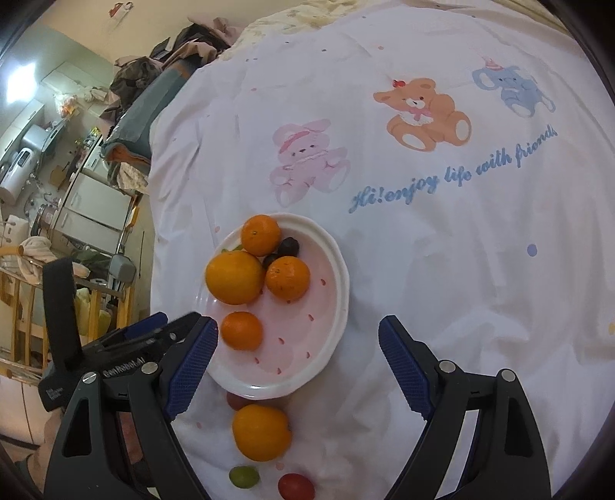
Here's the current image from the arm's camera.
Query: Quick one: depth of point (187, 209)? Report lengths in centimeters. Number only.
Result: 35.8
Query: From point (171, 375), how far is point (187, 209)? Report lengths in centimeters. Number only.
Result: 34.3
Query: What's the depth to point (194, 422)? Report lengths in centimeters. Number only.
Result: 23.5
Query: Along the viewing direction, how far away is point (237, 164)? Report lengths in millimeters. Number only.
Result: 348
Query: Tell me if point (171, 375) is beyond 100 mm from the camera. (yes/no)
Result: no
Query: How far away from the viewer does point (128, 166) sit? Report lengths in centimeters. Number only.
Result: 64.6
